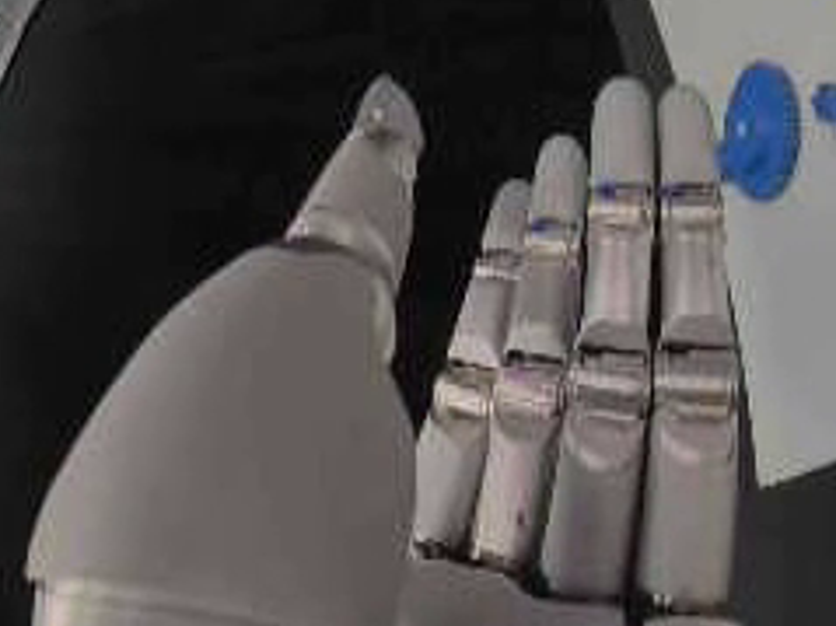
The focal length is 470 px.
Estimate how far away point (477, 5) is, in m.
0.89
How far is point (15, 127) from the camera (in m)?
1.20
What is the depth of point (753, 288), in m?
0.22
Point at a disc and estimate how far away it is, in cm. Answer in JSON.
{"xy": [757, 127], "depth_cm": 18.7}
